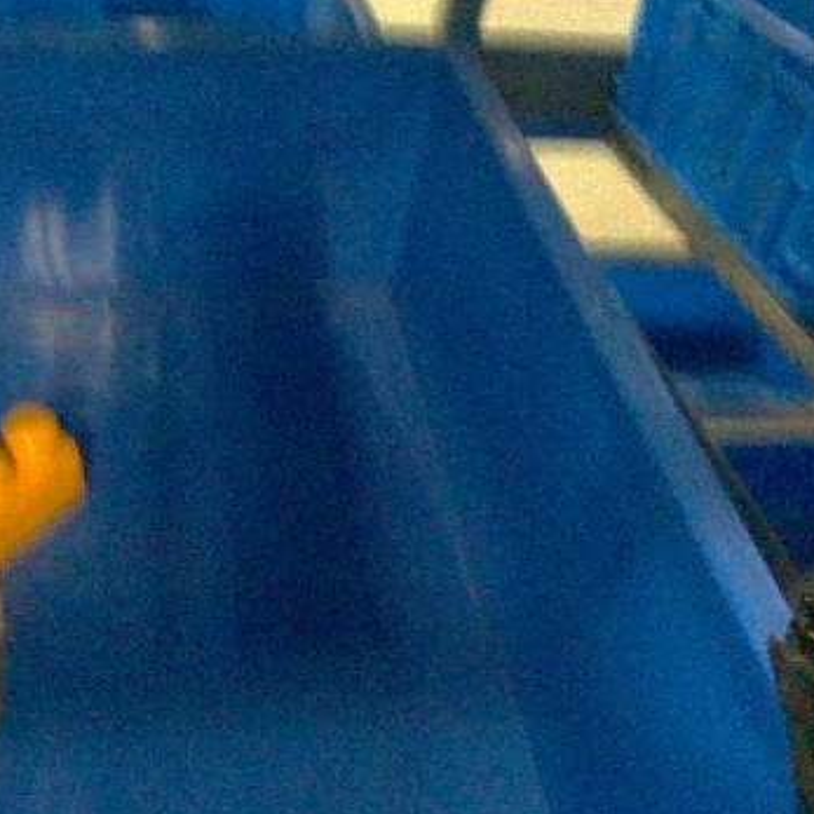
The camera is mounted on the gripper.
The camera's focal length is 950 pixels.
(1) How much more forward travel do the fingers need to be level with the orange-yellow brick at (15, 484)? A rough figure will do. Tell me briefly.
Solution: 0.33 metres from the fingertips.
